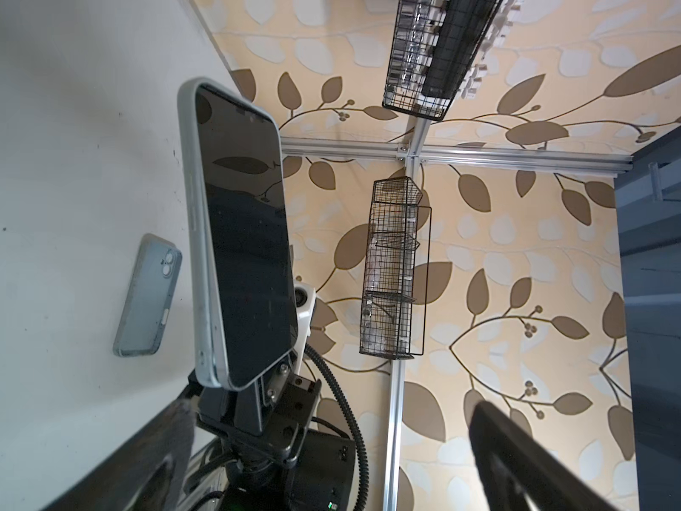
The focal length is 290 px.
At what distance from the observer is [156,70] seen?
38.0 cm

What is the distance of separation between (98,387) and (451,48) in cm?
54.9

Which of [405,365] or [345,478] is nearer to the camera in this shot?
[345,478]

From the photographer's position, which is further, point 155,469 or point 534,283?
point 534,283

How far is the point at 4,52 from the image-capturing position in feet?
0.737

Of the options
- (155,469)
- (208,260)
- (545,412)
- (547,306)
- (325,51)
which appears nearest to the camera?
(155,469)

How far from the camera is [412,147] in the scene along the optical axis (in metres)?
0.754

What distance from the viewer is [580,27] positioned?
454mm

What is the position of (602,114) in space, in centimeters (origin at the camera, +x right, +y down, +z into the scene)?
(55.4, -27.9, 61.9)

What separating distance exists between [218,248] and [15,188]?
250 millimetres

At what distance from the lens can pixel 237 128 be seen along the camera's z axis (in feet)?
0.510

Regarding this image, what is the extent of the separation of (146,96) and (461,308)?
2.411 feet

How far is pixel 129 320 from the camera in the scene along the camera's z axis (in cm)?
36.6

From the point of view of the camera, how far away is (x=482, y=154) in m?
0.772

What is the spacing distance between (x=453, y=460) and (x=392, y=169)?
2.282 feet

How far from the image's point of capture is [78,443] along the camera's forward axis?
0.315 m

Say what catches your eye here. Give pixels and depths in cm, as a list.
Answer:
- phone (247, 247): 15.6 cm

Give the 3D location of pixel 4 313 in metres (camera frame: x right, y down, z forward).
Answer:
(-0.293, 0.047, 0.239)
